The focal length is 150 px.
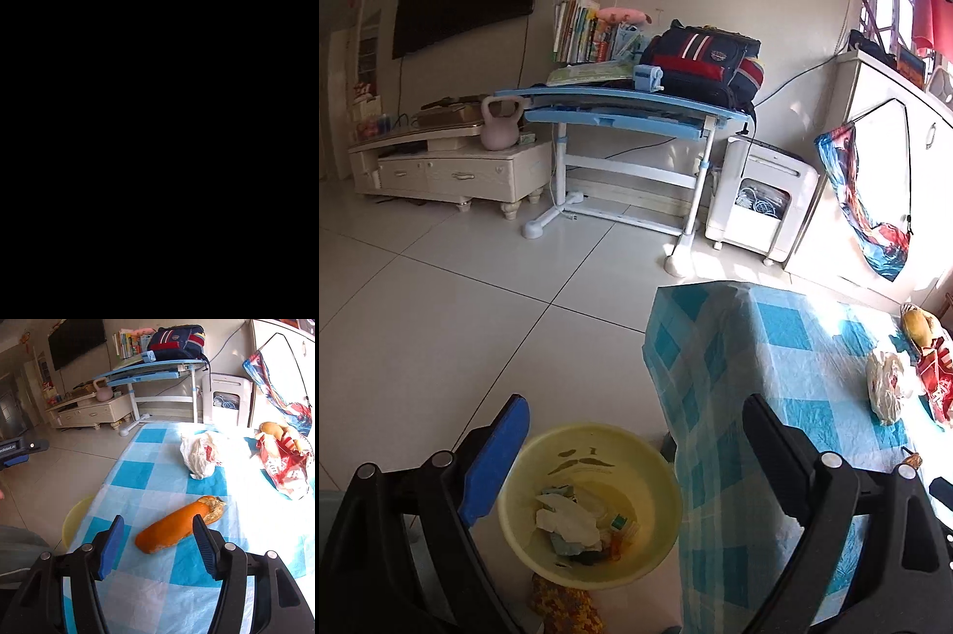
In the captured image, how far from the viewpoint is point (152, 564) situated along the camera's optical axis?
131 mm

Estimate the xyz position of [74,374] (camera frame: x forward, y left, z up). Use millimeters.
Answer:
(1528, 1202, 1501)

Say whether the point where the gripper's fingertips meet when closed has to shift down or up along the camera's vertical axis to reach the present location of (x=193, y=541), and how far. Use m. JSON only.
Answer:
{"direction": "down", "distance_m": 0.027}

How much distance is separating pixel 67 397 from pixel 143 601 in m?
2.701

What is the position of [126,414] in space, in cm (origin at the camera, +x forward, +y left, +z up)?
(141.2, 32.2, 64.2)

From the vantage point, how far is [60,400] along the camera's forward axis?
5.845 feet

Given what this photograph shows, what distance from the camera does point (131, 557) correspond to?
13.9 centimetres

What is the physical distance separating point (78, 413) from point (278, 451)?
6.078 ft

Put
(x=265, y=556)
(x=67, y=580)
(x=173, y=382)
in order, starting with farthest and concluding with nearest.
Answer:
1. (x=173, y=382)
2. (x=67, y=580)
3. (x=265, y=556)

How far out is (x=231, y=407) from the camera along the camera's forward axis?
92.6 cm

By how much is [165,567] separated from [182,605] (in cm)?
4.4

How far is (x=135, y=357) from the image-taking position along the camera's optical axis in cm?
90.3

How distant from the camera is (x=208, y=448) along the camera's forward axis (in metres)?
0.206

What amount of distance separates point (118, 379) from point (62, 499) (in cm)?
94.1

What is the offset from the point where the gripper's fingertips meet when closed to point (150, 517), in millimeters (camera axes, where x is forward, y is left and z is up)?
(45, 10, -7)

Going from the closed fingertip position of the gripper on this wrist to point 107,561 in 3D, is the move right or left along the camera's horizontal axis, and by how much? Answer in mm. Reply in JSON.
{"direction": "left", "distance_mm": 31}

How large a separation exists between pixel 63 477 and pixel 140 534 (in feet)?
3.709

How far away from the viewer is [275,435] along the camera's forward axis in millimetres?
224

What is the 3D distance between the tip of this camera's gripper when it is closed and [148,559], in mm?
46

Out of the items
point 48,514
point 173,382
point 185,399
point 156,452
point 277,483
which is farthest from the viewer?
point 173,382

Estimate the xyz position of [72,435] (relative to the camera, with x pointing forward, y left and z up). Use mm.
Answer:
(1608, 1072, 523)

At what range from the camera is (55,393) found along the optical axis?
1.897m

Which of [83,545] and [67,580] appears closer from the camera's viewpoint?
[83,545]

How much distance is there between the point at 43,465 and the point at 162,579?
1678 millimetres

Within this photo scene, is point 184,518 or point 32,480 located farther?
point 32,480

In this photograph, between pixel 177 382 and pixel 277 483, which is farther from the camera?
pixel 177 382

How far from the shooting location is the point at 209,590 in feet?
0.336
